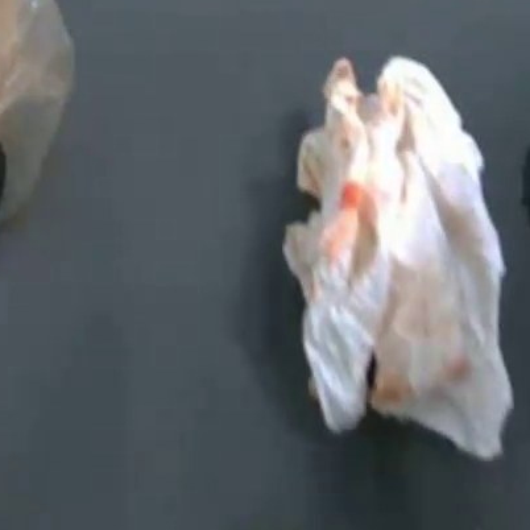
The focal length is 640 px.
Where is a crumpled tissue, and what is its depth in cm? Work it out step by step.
Pixel: (404, 252)
Endpoints: (288, 267), (502, 254)
Apparent size = √((502 − 288)² + (267 − 254)²) = 214 px
Actual size ≈ 4.4 cm
Distance = focal length × actual size ÷ apparent size = 640 × 4.4 ÷ 214 = 13.2 cm
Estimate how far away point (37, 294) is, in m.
0.143
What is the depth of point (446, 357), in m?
0.120
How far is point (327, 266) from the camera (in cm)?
12.2
